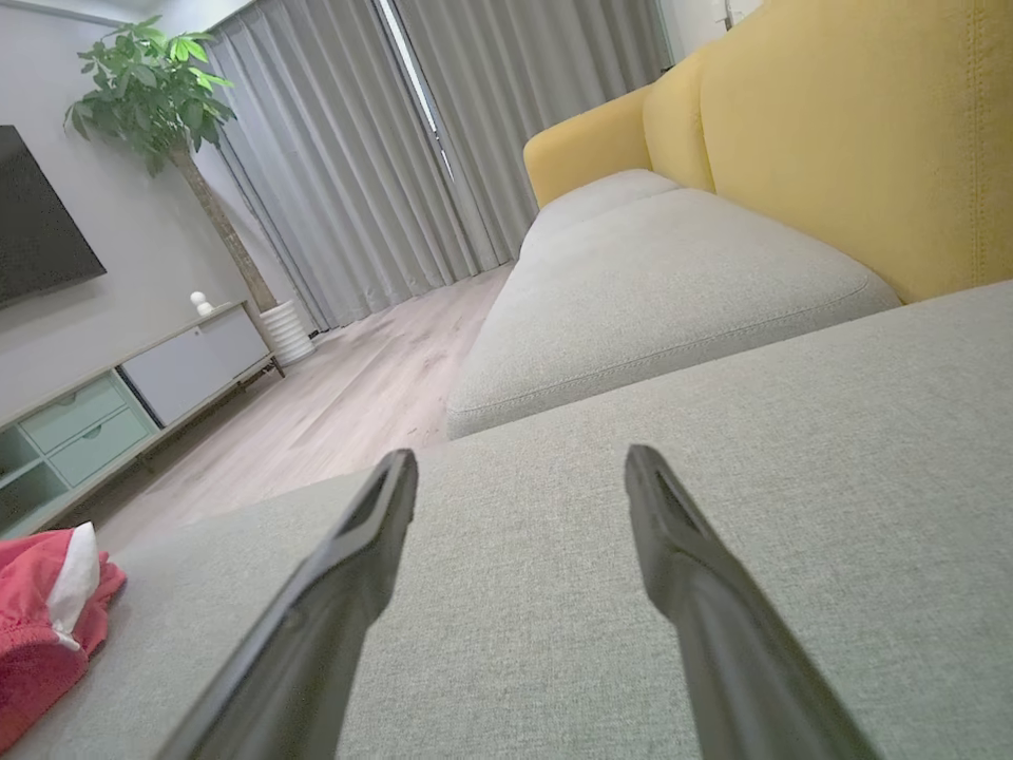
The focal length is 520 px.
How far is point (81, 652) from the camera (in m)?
0.364
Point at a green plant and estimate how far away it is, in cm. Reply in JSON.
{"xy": [149, 107], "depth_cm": 263.2}
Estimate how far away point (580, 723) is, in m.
0.209
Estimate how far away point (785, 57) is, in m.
0.742
